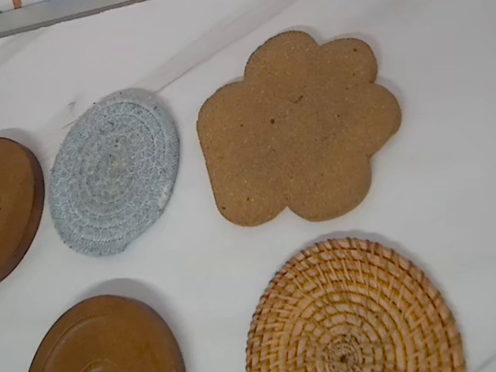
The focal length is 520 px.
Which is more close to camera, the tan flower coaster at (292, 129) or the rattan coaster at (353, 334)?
the rattan coaster
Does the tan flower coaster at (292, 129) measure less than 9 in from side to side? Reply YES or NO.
YES
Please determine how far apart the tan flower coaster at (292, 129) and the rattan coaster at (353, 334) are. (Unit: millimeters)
111 mm
